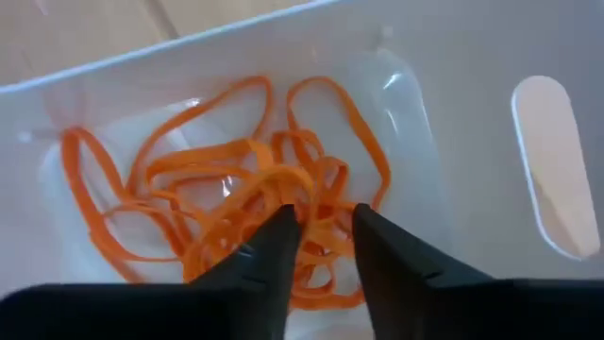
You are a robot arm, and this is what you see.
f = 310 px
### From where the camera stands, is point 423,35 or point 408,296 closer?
point 408,296

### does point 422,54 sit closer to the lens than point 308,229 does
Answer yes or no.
no

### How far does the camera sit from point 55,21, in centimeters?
13.2 centimeters

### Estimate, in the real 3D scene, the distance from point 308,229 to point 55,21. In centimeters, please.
14.1 centimeters

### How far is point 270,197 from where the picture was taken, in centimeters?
12.7 centimeters

